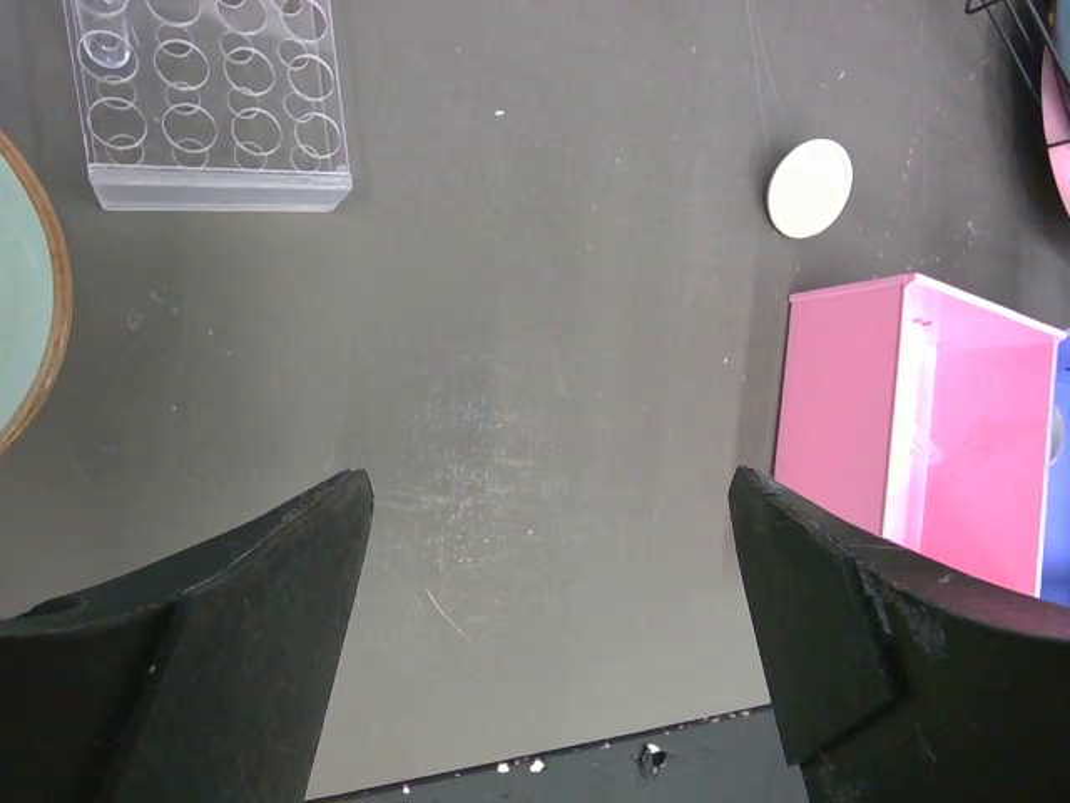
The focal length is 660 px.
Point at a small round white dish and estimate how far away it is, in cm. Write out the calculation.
Position in the image: (811, 183)
Opposite edges: (781, 232), (838, 146)
Apparent size = sqrt((838 - 781)**2 + (232 - 146)**2) = 103 px
Real size ~ 5.4 cm
Depth = focal length * real size / apparent size = 660 * 5.4 / 103 = 34.6 cm
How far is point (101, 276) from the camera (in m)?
0.215
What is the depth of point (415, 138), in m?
0.266
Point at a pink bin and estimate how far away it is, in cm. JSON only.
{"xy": [920, 385], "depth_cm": 42.9}
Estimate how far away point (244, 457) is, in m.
0.237
